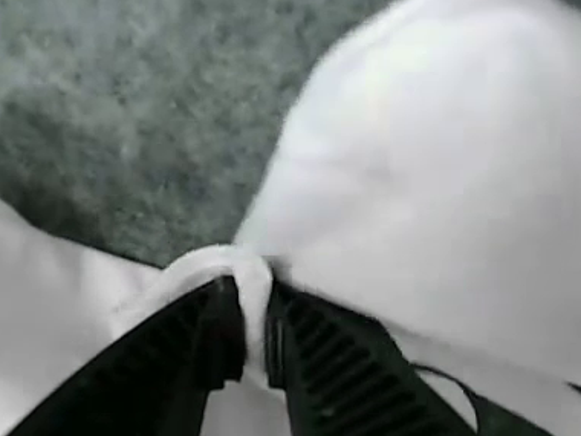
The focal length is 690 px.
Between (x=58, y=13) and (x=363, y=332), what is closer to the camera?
(x=58, y=13)

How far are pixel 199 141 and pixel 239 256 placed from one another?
0.096 feet

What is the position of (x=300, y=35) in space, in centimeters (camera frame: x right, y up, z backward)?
(0.2, 2.8, -10.6)

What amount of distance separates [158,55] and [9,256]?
5.7 cm

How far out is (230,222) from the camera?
0.129m

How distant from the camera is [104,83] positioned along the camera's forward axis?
0.370 feet

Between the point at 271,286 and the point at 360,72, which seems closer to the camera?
the point at 360,72

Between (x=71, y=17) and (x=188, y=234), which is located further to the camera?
(x=188, y=234)

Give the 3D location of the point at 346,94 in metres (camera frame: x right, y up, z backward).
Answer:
(0.010, 0.021, -0.119)

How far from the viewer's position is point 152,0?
0.342 ft

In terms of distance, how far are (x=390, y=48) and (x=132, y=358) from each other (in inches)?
2.66

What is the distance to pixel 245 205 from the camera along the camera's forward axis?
0.127 m

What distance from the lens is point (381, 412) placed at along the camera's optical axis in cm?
10.8

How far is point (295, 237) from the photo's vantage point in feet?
0.443

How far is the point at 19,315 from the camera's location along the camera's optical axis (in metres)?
0.142

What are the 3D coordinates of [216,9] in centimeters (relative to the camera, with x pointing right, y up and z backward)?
(-1.1, 3.2, -10.4)

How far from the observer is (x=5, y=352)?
142 millimetres

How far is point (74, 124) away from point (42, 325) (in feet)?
0.159

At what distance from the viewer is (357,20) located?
105mm

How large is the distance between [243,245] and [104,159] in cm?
3.2

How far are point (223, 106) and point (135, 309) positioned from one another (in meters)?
0.055
